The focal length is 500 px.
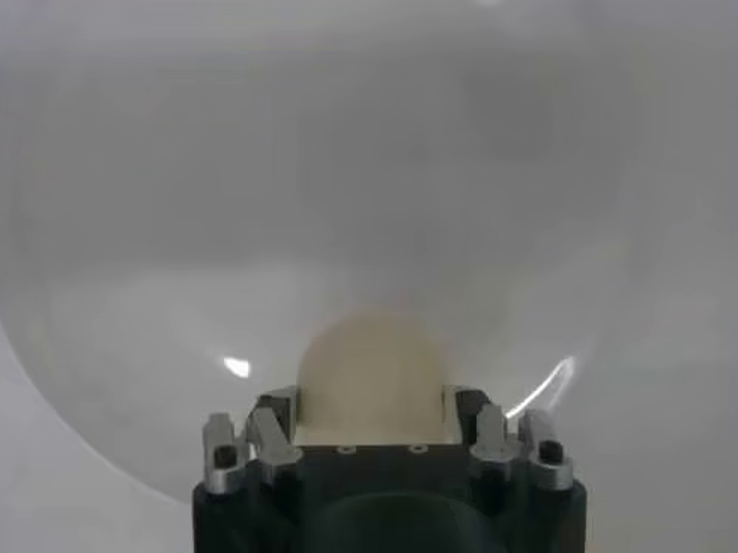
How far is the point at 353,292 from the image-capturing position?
0.261 metres

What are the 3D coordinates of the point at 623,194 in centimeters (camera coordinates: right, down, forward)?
(13.6, -4.4, 27.2)

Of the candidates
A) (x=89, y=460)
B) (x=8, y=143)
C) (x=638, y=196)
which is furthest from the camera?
(x=638, y=196)

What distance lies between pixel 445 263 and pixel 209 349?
13.3 cm

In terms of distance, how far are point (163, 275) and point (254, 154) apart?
0.255 ft

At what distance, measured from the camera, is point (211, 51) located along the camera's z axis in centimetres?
23.8

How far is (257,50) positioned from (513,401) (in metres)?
0.224

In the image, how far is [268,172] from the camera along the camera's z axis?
25.0 centimetres

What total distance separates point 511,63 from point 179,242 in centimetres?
19.1

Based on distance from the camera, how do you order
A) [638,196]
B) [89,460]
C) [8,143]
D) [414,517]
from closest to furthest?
[414,517], [8,143], [89,460], [638,196]

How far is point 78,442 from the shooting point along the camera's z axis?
253 millimetres

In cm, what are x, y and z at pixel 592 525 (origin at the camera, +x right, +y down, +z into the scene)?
(13.7, 15.3, 30.5)

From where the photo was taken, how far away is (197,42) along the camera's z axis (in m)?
0.237

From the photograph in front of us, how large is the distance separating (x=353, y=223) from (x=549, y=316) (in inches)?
4.60

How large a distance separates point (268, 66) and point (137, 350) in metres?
0.159

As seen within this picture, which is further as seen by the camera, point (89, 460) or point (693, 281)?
point (693, 281)

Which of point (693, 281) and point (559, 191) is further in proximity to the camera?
point (693, 281)

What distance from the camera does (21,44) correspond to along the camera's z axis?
0.218 meters

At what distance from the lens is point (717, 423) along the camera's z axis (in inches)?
12.07

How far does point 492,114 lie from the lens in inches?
10.18

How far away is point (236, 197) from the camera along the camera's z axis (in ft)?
0.819

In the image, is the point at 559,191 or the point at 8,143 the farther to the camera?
the point at 559,191

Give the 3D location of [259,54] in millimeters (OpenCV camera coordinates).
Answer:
(-54, -109, 242)
